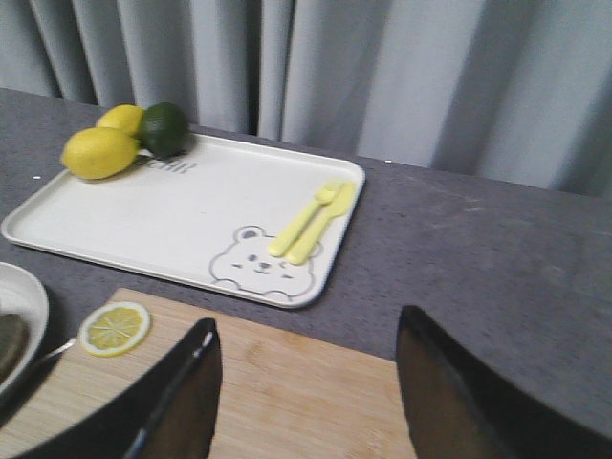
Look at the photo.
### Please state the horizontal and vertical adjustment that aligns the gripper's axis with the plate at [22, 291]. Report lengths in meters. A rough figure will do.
It's 0.27 m to the left and 0.15 m down in the gripper's frame.

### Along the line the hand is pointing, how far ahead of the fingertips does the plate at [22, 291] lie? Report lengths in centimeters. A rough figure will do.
The plate at [22, 291] is 30 cm ahead.

